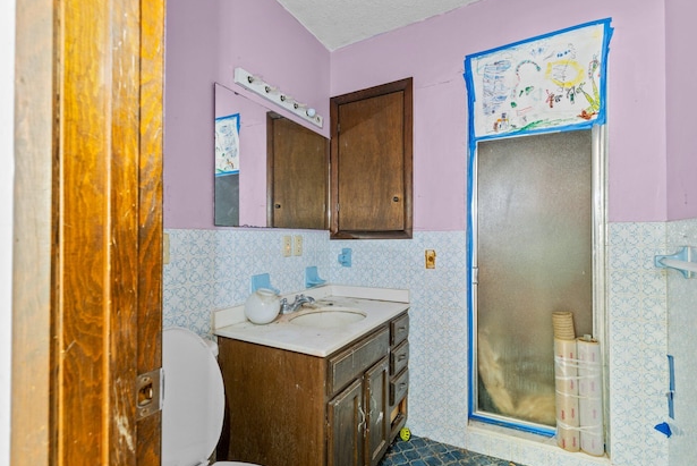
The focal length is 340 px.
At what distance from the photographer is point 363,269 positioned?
2334 mm

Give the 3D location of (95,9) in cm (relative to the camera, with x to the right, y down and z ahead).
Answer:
(-32, -28, 43)

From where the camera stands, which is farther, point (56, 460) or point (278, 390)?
point (278, 390)

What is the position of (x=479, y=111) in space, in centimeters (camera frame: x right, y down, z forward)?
(77, -71, 198)

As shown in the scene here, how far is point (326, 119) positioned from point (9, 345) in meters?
2.25

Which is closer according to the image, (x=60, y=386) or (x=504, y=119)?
(x=60, y=386)

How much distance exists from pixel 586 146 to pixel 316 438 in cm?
191

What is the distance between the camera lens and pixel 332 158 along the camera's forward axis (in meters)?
2.44

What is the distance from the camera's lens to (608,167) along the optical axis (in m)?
1.69

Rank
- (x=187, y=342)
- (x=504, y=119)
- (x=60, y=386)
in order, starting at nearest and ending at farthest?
1. (x=60, y=386)
2. (x=187, y=342)
3. (x=504, y=119)

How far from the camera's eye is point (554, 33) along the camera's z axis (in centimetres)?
180

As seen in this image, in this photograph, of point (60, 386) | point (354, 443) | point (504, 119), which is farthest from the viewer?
point (504, 119)

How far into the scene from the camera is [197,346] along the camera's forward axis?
4.13ft

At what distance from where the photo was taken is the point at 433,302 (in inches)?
82.4

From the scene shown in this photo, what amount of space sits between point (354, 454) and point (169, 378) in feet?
2.92

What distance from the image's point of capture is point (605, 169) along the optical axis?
5.59 feet

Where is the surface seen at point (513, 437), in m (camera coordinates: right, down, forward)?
(0.92, 1.13, 1.87)

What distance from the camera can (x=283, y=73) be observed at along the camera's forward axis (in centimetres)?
206

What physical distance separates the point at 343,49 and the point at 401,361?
2.16 meters

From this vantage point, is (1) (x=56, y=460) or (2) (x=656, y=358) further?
(2) (x=656, y=358)

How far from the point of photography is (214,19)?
159 centimetres

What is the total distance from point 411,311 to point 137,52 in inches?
77.6

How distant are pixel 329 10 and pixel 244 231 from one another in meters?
1.46
